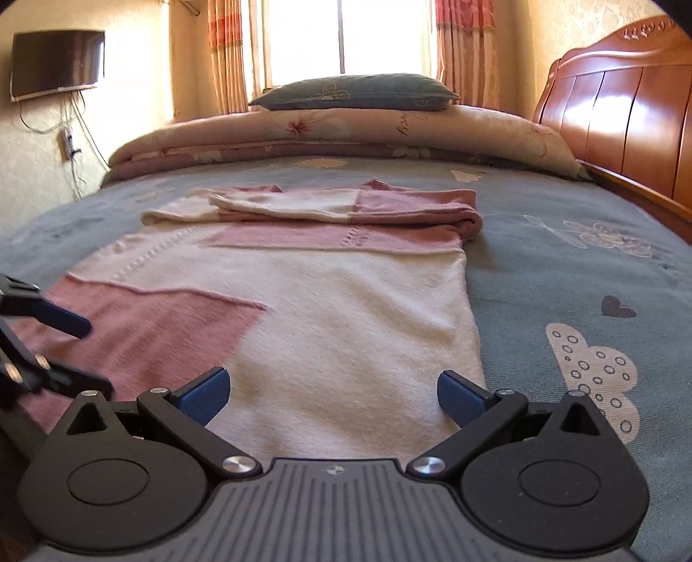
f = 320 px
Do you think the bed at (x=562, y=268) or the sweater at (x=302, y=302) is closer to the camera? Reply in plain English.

The sweater is closer.

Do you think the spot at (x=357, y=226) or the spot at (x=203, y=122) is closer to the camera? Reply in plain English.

The spot at (x=357, y=226) is closer.

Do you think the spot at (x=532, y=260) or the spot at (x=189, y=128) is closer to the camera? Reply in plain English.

The spot at (x=532, y=260) is closer.

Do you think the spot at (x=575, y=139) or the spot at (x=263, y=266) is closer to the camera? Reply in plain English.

The spot at (x=263, y=266) is closer.

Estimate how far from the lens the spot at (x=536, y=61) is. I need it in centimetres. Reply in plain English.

The depth is 132.7 centimetres.

